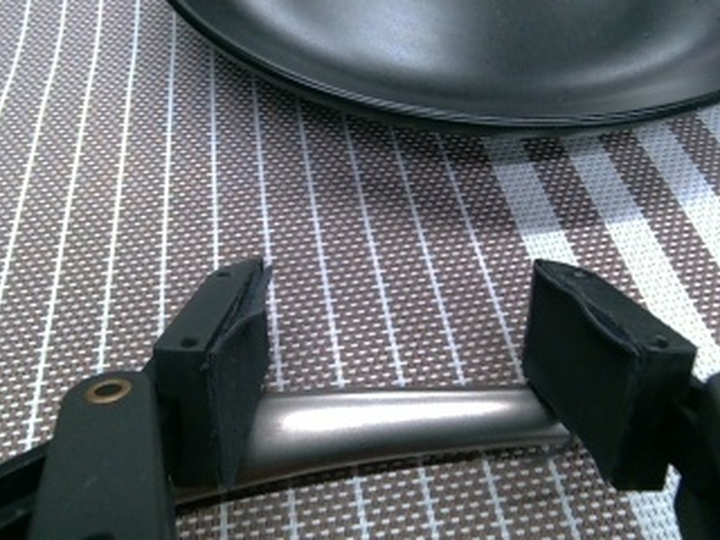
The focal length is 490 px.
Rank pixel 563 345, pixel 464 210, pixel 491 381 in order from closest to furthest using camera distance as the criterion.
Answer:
pixel 563 345, pixel 491 381, pixel 464 210

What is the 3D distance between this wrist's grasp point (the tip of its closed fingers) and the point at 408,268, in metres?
0.010

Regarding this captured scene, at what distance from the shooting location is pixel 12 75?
0.155m

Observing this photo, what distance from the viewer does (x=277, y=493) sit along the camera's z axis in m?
0.093

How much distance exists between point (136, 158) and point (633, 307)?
0.419ft

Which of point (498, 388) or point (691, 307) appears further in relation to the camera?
point (691, 307)

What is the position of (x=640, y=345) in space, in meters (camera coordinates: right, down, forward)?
(0.037, 0.010, 0.064)

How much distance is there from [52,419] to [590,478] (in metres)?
0.109

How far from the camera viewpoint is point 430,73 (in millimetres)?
142

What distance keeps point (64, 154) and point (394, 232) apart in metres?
0.097

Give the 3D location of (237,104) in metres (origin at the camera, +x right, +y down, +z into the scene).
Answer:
(-0.037, -0.050, 0.148)

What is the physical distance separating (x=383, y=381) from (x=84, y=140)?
111 millimetres

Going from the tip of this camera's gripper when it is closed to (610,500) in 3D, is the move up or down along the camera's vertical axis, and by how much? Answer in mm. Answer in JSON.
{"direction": "down", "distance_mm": 37}

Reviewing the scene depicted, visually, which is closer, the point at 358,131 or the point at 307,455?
the point at 307,455

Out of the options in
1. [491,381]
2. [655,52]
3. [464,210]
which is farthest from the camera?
[655,52]

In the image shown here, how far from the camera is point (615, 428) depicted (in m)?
0.068

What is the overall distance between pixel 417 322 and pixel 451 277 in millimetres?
15

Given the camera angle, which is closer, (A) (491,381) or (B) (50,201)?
(A) (491,381)

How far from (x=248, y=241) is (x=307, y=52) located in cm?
5.9

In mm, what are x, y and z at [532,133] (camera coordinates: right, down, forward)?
(38, -30, 108)

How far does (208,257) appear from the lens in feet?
0.395

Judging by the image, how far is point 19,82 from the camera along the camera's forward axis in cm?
15.4

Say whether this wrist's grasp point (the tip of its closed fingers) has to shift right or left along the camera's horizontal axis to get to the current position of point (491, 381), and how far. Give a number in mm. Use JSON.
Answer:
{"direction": "right", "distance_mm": 20}

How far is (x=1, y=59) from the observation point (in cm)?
16.0

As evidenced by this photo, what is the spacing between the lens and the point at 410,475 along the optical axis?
9.5 centimetres

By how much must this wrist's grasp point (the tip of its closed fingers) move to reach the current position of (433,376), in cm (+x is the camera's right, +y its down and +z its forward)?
(0.7, 1.6, -0.8)

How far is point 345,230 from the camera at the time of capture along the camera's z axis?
12.5cm
